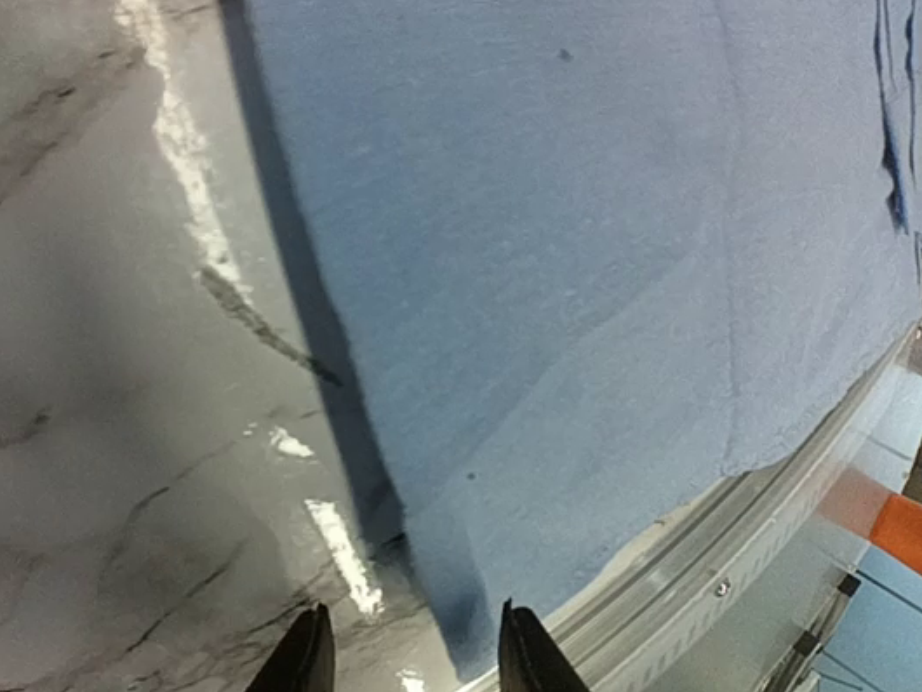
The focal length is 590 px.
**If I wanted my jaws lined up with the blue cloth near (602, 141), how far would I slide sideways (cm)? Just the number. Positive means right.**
+3

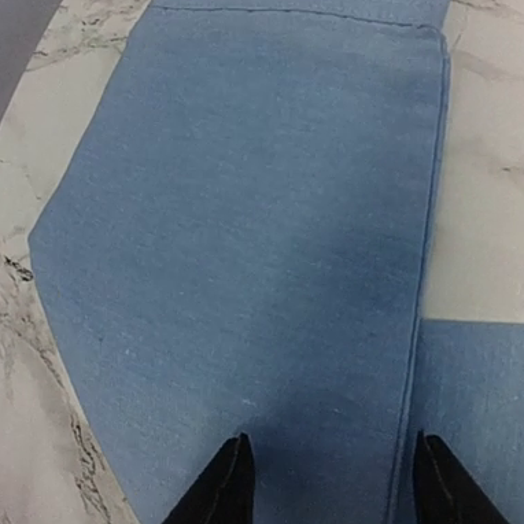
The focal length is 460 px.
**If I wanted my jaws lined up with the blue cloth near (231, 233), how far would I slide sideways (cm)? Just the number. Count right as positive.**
-3

